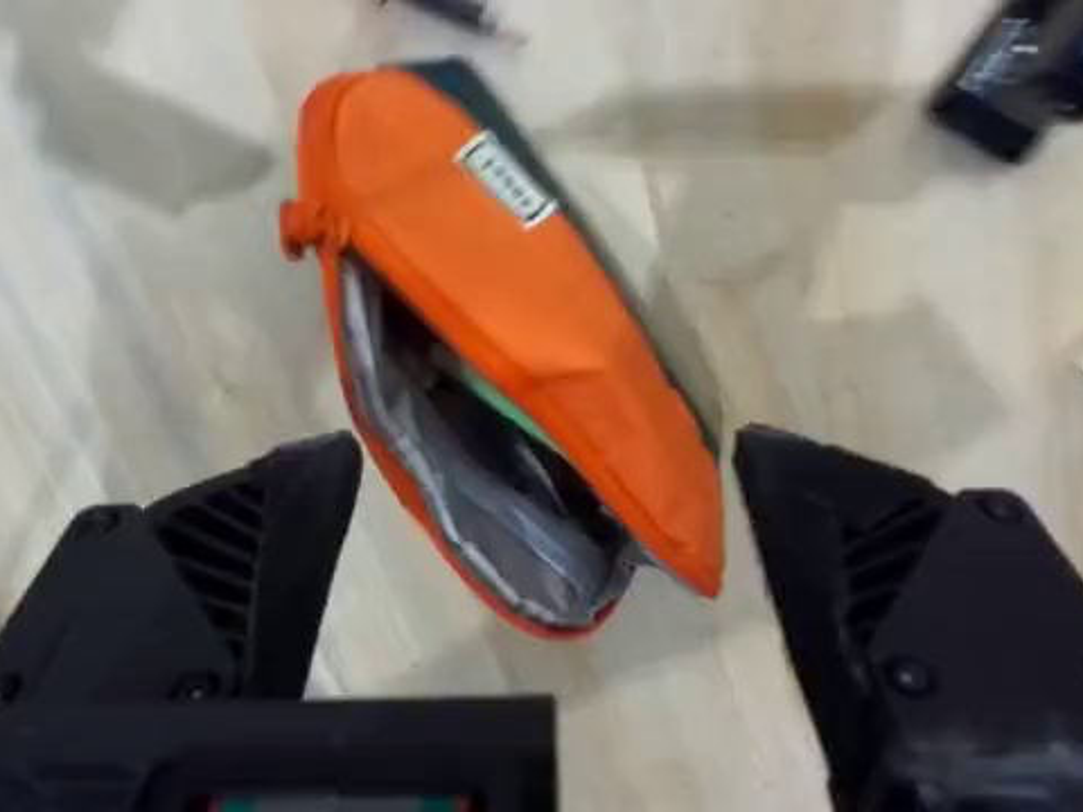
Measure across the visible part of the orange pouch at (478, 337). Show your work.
Physical size ≈ 22.7 cm
Opposite edges: (330, 82), (624, 586)
Size in pixels = √((624 − 330)² + (586 − 82)²) = 583 px
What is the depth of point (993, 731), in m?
0.10
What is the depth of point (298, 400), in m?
0.38
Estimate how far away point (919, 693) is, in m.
0.11
